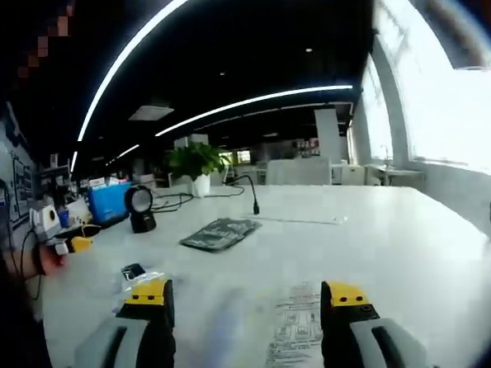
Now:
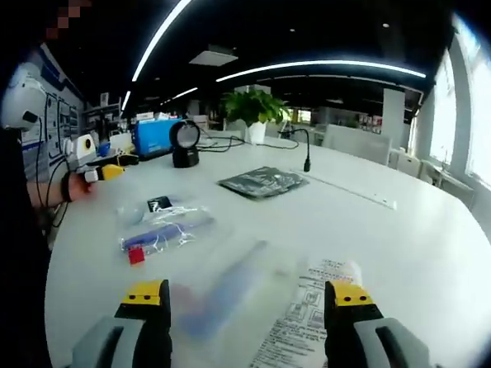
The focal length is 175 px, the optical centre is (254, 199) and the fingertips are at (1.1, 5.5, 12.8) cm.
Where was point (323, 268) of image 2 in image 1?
[294, 293]
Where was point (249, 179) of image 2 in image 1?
[207, 234]
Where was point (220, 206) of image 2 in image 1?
[189, 265]
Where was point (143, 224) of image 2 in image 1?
[124, 292]
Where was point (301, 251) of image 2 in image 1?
[271, 285]
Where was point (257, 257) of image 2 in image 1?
[235, 302]
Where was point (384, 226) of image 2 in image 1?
[341, 242]
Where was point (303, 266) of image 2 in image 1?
[276, 297]
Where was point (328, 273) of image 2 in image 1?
[300, 296]
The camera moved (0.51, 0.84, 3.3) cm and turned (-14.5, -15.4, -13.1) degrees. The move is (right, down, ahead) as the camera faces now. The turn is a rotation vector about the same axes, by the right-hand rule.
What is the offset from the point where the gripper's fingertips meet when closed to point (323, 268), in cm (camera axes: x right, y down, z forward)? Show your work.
Same point in image 1: (294, 293)
Lens distortion: too large to triangulate
Depth ≈ 16.6 cm
Right of the camera ≈ 7.3 cm
Down from the camera ≈ 7.4 cm
Offset = (right, down, depth) − fingertips = (7.3, 7.4, 16.6) − (1.1, 5.5, 12.8) = (6.2, 1.9, 3.8) cm
Between the fingers? no
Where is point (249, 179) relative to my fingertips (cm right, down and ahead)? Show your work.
Same point in image 1: (207, 234)
Lens distortion: small
Corrected for the turn = (207, 234) rotated by (14.5, 15.4, 13.1) degrees = (254, 183)
Parallax in x = 254 − 249 = 5 px, too small to triangulate
Depth ≈ 37.6 cm
Right of the camera = (x − centre x) × depth ÷ focal length = (249 − 254) × 37.6 ÷ 175 = -1.1 cm
Down from the camera = (y − centre y) × depth ÷ focal length = (179 − 199) × 37.6 ÷ 175 = -4.3 cm
Offset = (right, down, depth) − fingertips = (-1.1, -4.3, 37.6) − (1.1, 5.5, 12.8) = (-2.2, -9.8, 24.8) cm
Between the fingers? no
